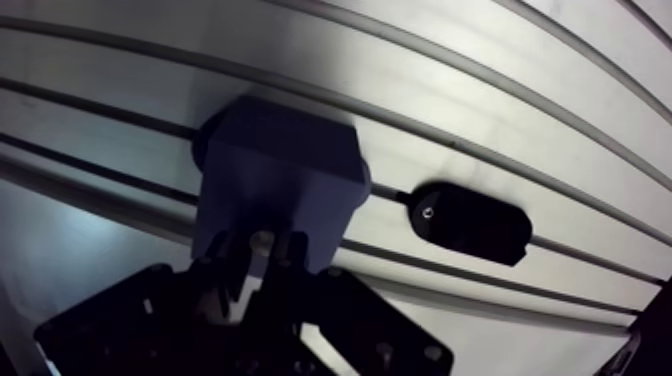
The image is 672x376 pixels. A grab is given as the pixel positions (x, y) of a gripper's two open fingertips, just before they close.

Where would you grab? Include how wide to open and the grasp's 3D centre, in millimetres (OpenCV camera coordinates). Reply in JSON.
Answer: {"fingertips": [[463, 260], [492, 177]], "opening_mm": 72, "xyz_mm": [105, 17, 262]}

